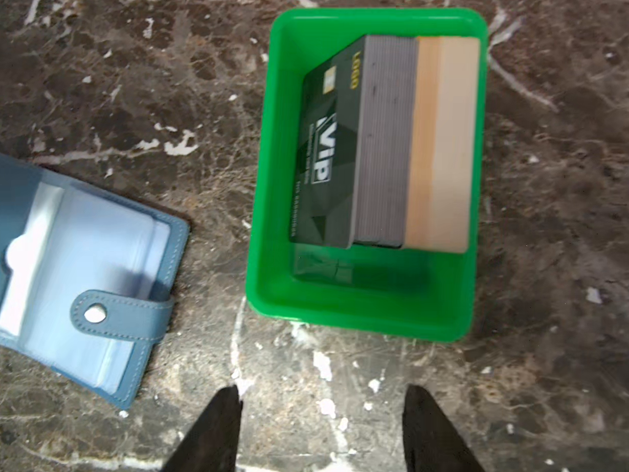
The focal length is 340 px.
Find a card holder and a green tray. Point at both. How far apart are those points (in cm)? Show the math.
Card holder: at (51, 281), depth ~ 20.7 cm
Green tray: at (402, 292), depth ~ 17.9 cm
Gap in the image plane ~ 20.4 cm
Depth gap = 20.7 - 17.9 = 2.8 cm
Distance = sqrt(gap in the image plane**2 + depth gap**2) = sqrt(20.4**2 + 2.8**2) = 20.6 cm
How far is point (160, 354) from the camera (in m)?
0.200
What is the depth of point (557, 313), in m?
0.169
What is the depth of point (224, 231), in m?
0.200
